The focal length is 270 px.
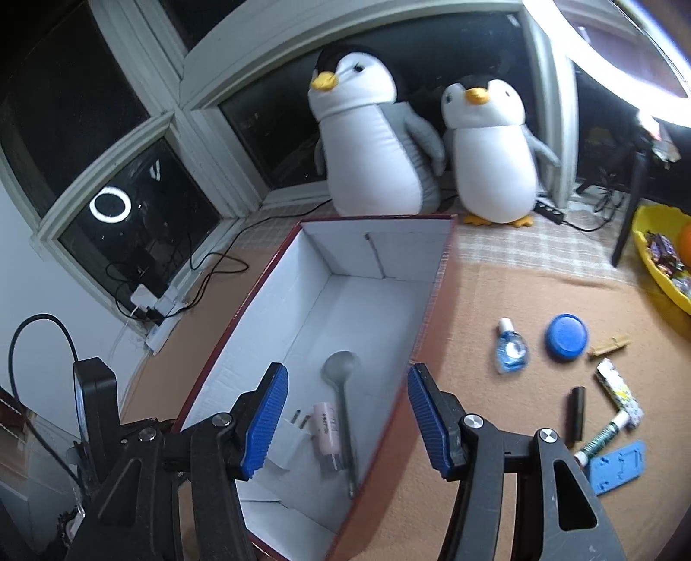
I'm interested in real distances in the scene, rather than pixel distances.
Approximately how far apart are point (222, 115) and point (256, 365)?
59.4 centimetres

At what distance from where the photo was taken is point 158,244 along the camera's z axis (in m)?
0.53

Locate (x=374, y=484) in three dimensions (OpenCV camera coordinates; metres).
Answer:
(0.017, 0.111, 0.132)

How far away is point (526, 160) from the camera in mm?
247

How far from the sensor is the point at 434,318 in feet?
0.62

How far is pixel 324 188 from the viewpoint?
563mm

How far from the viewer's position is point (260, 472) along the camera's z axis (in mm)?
245

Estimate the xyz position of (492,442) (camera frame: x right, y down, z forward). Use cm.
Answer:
(4.3, 4.2, 6.2)

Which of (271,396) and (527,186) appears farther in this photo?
(527,186)

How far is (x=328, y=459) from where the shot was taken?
23.3 centimetres

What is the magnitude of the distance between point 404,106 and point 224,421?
39.7 cm

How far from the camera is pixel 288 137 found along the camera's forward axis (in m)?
0.50

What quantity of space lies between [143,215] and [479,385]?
0.72 metres

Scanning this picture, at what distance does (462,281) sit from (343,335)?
0.16 meters

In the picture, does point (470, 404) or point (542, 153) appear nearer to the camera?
point (470, 404)

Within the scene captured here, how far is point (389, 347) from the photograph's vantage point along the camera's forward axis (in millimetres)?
289

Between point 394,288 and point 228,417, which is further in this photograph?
point 394,288
